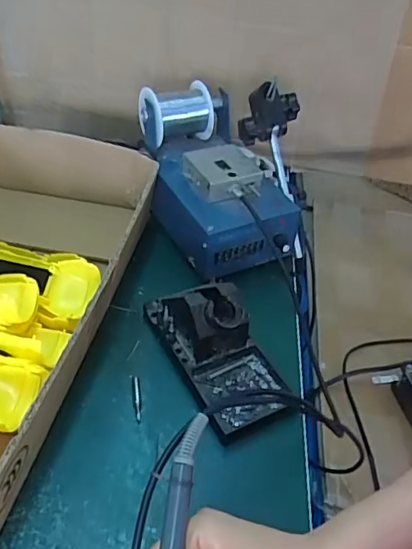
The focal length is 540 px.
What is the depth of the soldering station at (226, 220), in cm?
59.1
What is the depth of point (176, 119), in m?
0.590
